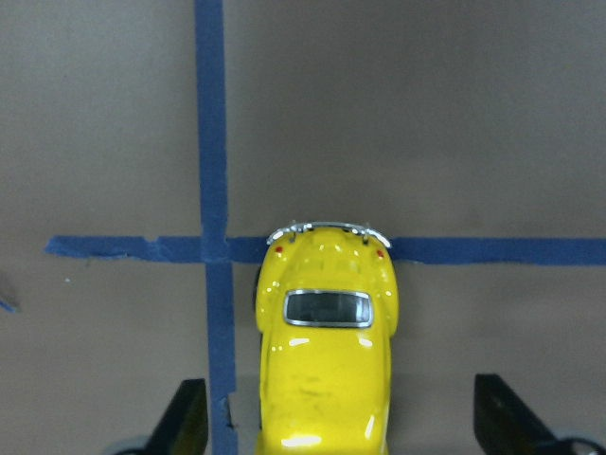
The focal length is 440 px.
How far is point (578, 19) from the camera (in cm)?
14.9
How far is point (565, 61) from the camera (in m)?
0.150
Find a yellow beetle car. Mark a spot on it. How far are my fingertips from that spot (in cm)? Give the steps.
Where the fingertips would meet: at (338, 389), depth ≈ 16.0 cm
Yellow beetle car: at (327, 305), depth ≈ 13.0 cm
Ahead = object depth − fingertip depth = 13.0 − 16.0 = -3.0 cm
Right of the fingertips ≈ -0.5 cm
Down from the fingertips ≈ -3.6 cm
Straight-line distance = √(ahead² + right² + down²) = √((-3.0)² + (-0.5)² + (-3.6)²) = 4.7 cm
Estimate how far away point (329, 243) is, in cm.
14.0
